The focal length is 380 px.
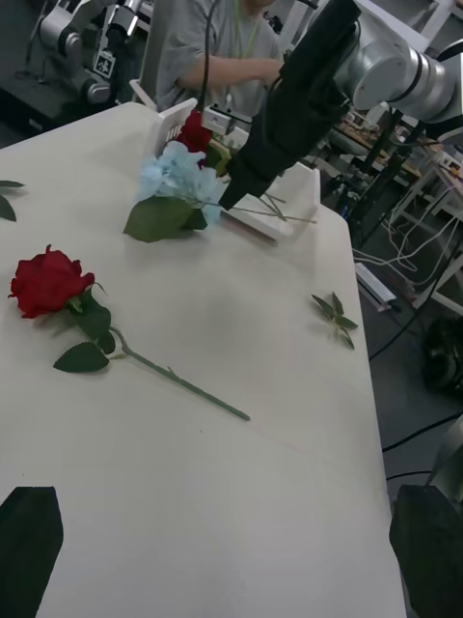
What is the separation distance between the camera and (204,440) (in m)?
0.415

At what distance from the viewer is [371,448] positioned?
1.714ft

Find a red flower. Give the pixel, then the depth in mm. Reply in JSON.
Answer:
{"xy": [193, 130], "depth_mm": 770}

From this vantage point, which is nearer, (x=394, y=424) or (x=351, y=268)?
(x=351, y=268)

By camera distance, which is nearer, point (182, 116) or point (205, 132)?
point (205, 132)

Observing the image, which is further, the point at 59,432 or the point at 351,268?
the point at 351,268

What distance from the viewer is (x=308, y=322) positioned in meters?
0.674

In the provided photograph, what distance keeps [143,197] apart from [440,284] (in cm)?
268.5

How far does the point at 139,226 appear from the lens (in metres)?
0.614

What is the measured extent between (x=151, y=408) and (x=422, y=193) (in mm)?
4454

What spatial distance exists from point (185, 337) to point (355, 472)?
28.0cm

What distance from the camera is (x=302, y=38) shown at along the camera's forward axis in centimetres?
41.3

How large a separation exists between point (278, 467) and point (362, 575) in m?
0.132

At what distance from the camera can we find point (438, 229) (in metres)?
4.249

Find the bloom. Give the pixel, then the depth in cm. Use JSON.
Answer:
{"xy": [178, 174], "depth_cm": 59.5}

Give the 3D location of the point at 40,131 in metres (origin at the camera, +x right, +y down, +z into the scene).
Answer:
(-1.069, -1.003, 2.116)

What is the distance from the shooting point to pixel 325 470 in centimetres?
45.9

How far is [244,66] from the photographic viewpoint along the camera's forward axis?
4.060ft

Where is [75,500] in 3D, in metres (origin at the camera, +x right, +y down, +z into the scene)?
(-0.131, 0.163, 0.320)
